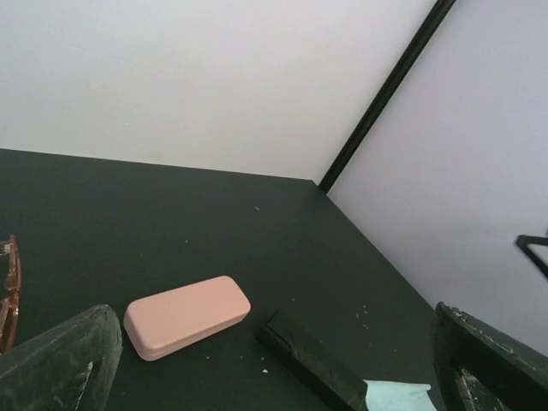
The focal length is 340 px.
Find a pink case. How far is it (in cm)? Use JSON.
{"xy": [166, 321], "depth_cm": 39.7}
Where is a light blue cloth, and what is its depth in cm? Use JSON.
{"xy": [387, 396], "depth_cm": 50.4}
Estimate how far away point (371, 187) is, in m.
0.974
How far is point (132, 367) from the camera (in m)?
0.367
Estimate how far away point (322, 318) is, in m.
0.576
